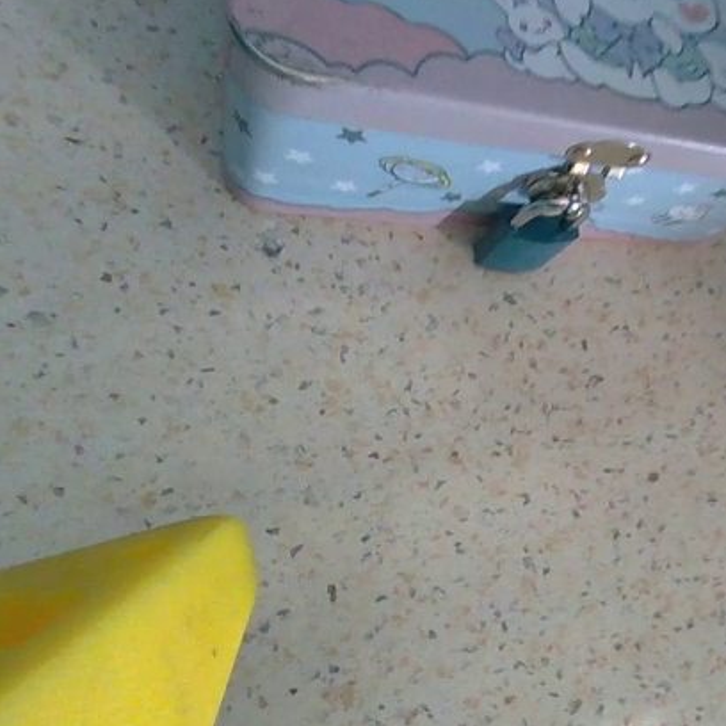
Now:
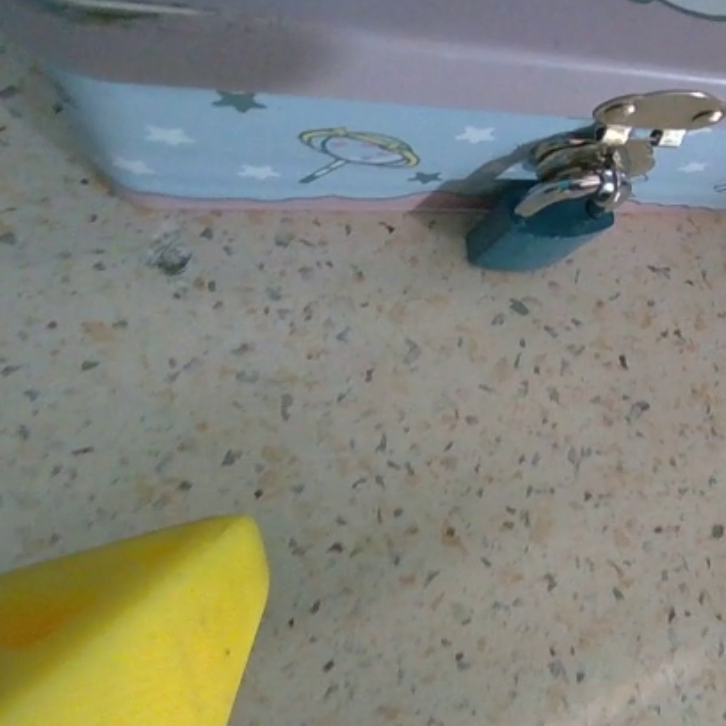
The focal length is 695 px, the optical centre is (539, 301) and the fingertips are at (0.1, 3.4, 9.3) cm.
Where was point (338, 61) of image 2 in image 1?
[419, 112]
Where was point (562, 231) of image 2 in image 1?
[543, 239]
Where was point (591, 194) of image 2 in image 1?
[563, 213]
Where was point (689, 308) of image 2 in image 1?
[635, 310]
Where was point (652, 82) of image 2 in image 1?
[602, 135]
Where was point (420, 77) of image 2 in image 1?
[464, 124]
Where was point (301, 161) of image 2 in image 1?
[374, 179]
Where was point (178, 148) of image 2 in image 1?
[301, 165]
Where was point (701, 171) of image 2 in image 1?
[641, 204]
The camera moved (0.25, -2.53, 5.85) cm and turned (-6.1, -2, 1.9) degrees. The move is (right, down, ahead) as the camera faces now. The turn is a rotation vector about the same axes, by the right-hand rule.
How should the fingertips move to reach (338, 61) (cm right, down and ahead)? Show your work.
In image 1: (419, 112)
Lens distortion: small
Corrected for the turn = (419, 112) rotated by (6.1, 2, -1.9) degrees = (432, 35)
Shift in x = 432 - 338 = 94 px
Pixels from centre = 432 - 539 = -107 px
Depth = (focal length × move right - pixels from centre × move ahead) / shift = (695 × 0.25 - (-107) × 5.85) / 94 = (173.75 - (-625.95)) / 94 = 799.7 / 94 = 8.5 cm
Right of the camera = (x - centre x) × depth / focal length = (338 - 539) × 8.5 / 695 = -2.5 cm
Down from the camera = (y - centre y) × depth / focal length = (61 - 301) × 8.5 / 695 = -2.9 cm
Offset = (right, down, depth) - fingertips = (-2.5, -2.9, 8.5) - (0.1, 3.4, 9.3) = (-2.6, -6.3, -0.8) cm
Is that point where the fingertips would close? no
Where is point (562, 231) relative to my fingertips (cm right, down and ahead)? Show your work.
In image 1: (543, 239)
Lens distortion: small
Corrected for the turn = (543, 239) rotated by (6.1, 2, -1.9) degrees = (564, 163)
Shift in y = 163 - 231 = -68 px
Pixels from centre = 163 - 301 = -138 px
Depth = (focal length × move down - pixels from centre × move ahead) / shift = (695 × (-2.53) - (-138) × 5.85) / (-68) = (-1758.35 - (-807.3)) / (-68) = -951.05 / (-68) = 14.0 cm
Right of the camera = (x - centre x) × depth / focal length = (562 - 539) × 14.0 / 695 = 0.5 cm
Down from the camera = (y - centre y) × depth / focal length = (231 - 301) × 14.0 / 695 = -1.4 cm
Offset = (right, down, depth) - fingertips = (0.5, -1.4, 14.0) - (0.1, 3.4, 9.3) = (0.4, -4.8, 4.7) cm
Is that point where the fingertips would close? no
